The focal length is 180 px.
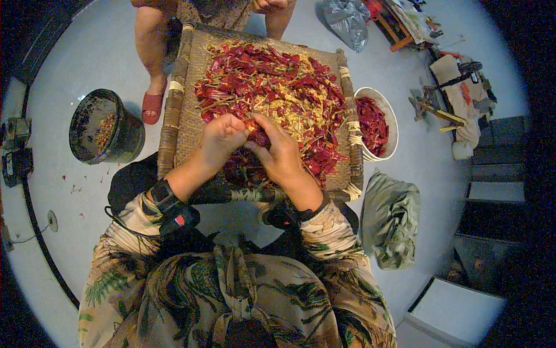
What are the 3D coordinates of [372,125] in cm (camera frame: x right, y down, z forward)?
(43.1, -19.0, 61.4)

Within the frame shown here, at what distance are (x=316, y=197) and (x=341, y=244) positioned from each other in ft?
0.377

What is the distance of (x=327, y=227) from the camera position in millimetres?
316

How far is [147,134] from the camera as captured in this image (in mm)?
660

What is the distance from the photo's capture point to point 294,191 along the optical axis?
0.307 m

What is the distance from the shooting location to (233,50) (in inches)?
18.63

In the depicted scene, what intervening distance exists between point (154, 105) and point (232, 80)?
466 mm

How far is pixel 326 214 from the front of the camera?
0.311 m

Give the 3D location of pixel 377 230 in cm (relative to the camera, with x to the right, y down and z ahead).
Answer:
(60.3, 31.5, 79.7)

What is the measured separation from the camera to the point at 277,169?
295mm

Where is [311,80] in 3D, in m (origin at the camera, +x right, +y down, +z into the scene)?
(0.133, -0.271, 0.468)

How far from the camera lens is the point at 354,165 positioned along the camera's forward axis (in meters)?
0.495

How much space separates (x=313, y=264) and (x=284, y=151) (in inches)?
9.28

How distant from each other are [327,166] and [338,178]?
0.062m

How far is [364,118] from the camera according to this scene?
609 mm

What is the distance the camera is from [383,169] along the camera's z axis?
2069 mm
